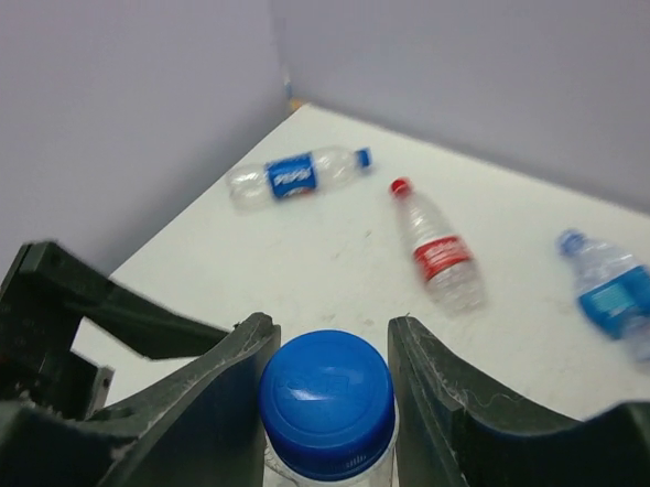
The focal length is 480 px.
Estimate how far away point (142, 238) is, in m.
0.811
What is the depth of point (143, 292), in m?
0.709
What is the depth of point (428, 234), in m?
0.643
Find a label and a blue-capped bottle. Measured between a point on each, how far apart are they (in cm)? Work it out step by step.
Label: at (443, 252), depth ≈ 61.5 cm
Blue-capped bottle: at (628, 303), depth ≈ 56.0 cm
Gap in the image plane ≈ 21.7 cm
Depth gap = 61.5 - 56.0 = 5.5 cm
Distance = √(gap in the image plane² + depth gap²) = √(21.7² + 5.5²) = 22.4 cm
